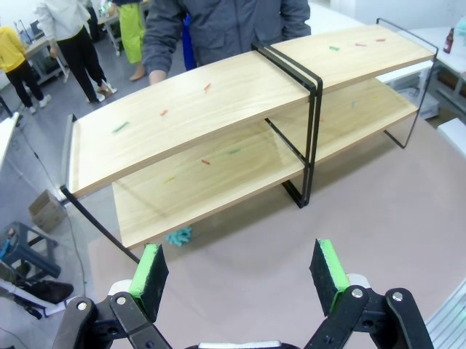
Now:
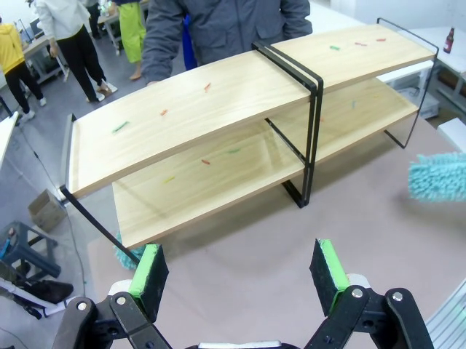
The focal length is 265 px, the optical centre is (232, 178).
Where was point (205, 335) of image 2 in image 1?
[205, 335]
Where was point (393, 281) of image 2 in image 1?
[393, 281]
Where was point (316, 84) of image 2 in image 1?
[315, 84]
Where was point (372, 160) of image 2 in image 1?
[372, 160]
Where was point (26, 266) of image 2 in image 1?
[26, 266]
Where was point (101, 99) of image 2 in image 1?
[101, 99]
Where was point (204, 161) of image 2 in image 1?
[205, 161]
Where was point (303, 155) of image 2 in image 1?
[303, 155]
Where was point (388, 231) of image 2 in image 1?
[388, 231]
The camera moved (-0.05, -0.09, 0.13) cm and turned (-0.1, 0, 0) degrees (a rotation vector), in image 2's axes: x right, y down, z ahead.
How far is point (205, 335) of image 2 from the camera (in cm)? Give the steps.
Match in image 1: (205, 335)
Lens distortion: too large to triangulate
Depth ≈ 49.4 cm
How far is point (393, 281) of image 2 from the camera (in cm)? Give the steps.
Match in image 1: (393, 281)
Lens distortion: too large to triangulate
Depth ≈ 49.7 cm
